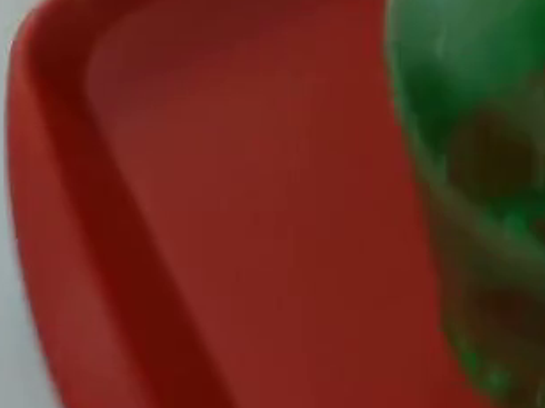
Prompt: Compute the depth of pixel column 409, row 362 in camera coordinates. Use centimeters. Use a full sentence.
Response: Pixel column 409, row 362 sits 27.5 centimetres from the camera.

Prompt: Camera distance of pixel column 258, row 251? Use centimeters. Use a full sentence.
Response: Measured from the camera, pixel column 258, row 251 is 29.3 centimetres away.

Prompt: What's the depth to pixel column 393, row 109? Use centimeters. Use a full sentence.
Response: The range from the camera to pixel column 393, row 109 is 29.8 centimetres.

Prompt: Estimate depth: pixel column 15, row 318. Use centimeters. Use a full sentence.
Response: Pixel column 15, row 318 sits 30.2 centimetres from the camera.

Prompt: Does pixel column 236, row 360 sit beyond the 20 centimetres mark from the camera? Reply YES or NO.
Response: YES.

